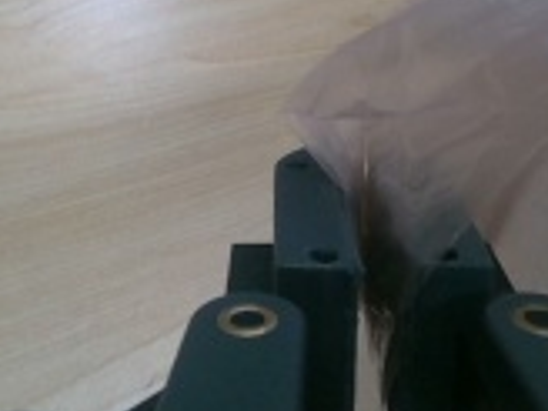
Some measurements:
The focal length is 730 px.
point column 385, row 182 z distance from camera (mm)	95
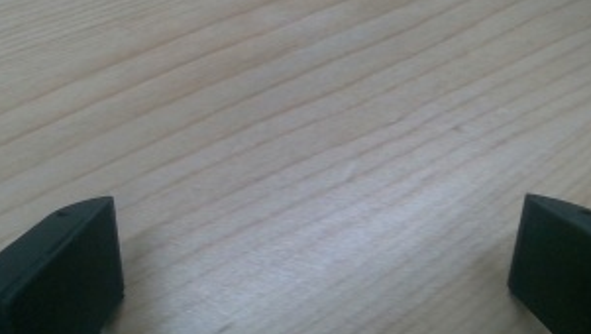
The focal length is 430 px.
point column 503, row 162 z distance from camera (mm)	124
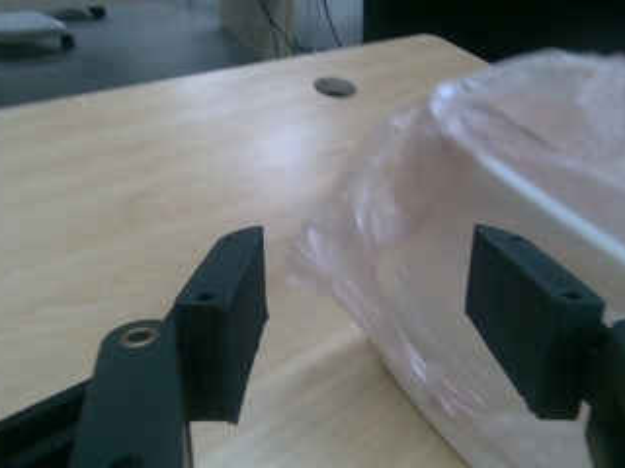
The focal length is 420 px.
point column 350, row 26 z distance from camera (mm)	1774
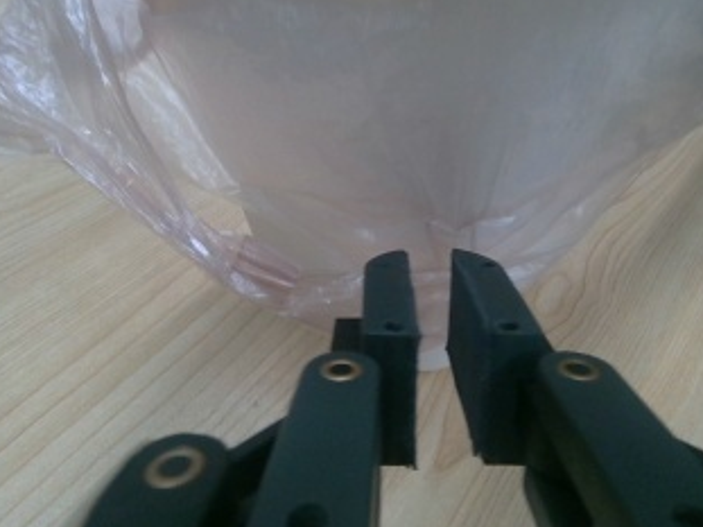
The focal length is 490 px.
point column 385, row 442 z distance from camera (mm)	78
